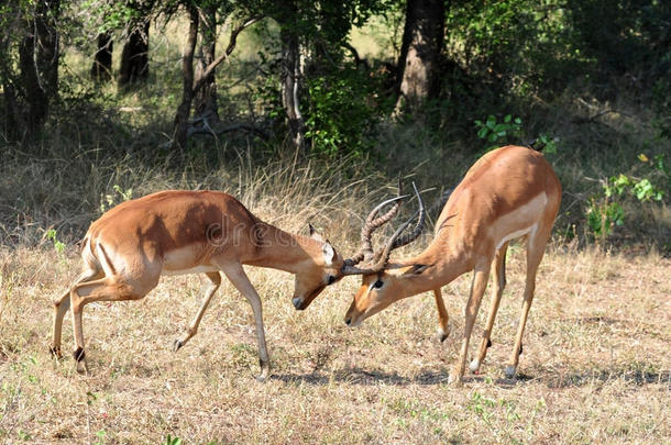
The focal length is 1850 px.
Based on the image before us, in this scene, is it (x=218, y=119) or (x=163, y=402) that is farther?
(x=218, y=119)

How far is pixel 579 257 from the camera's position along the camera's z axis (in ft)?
56.5

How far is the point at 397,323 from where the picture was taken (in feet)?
44.4

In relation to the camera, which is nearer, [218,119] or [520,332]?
[520,332]

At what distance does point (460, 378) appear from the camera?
11.6 metres

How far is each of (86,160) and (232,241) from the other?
24.6 ft

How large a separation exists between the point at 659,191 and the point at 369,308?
6.86m

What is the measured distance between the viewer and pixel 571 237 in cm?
1925

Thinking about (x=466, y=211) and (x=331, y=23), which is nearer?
(x=466, y=211)

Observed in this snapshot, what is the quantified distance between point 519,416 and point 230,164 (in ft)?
30.3

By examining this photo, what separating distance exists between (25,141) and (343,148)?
3.34 meters

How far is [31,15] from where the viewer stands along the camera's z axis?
56.3 feet

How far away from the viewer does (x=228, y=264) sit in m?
11.5

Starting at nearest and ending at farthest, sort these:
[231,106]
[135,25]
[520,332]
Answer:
1. [520,332]
2. [135,25]
3. [231,106]

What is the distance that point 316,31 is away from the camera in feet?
58.6

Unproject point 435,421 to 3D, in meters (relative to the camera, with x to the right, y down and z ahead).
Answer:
(0.55, 1.11, 10.30)

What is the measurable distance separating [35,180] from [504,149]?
19.2 feet

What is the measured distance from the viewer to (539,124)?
2595cm

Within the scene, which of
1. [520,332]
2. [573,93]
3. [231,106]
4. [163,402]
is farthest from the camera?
[573,93]

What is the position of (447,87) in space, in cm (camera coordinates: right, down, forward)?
(149, -181, 2472)

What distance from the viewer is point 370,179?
1909cm

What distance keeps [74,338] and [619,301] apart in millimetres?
5893

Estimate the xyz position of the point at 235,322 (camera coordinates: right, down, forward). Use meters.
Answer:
(-0.72, 0.72, 13.32)
